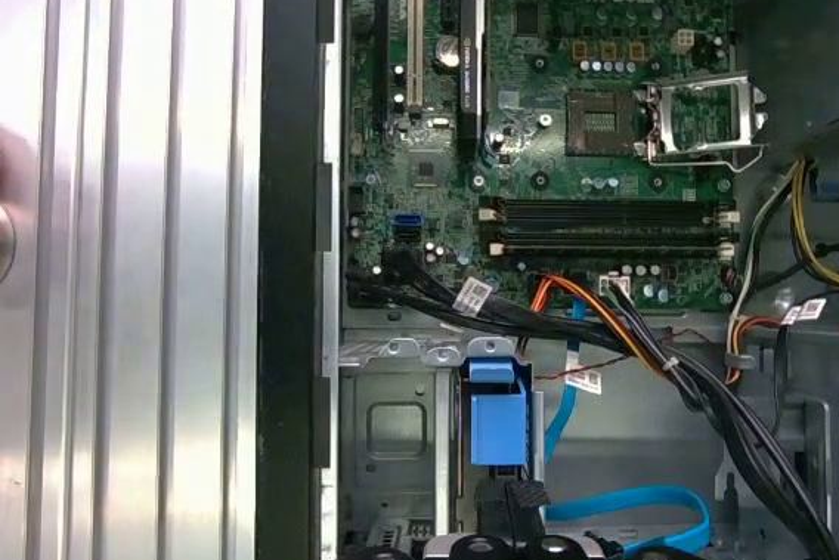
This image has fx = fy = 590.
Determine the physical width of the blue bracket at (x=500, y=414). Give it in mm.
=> About 21 mm.
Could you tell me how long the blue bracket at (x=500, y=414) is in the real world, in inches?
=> About 1.6 in.
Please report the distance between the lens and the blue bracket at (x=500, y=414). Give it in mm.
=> About 220 mm.
